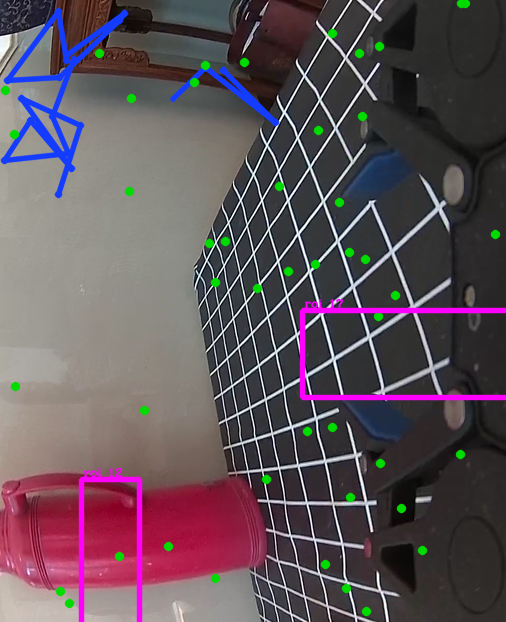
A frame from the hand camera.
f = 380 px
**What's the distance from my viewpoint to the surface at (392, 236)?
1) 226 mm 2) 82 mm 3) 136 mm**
1

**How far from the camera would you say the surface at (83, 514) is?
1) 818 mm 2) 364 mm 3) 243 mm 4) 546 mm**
2

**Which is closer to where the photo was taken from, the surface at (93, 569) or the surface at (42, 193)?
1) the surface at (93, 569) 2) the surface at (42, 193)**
1

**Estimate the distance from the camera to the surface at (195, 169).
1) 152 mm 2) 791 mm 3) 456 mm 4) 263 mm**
2

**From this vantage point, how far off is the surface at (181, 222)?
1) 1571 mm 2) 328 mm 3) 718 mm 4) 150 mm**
3

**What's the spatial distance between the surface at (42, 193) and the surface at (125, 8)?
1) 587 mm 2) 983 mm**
1

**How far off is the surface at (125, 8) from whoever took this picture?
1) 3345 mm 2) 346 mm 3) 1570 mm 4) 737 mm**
4

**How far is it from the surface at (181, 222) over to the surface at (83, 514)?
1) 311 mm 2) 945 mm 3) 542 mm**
3

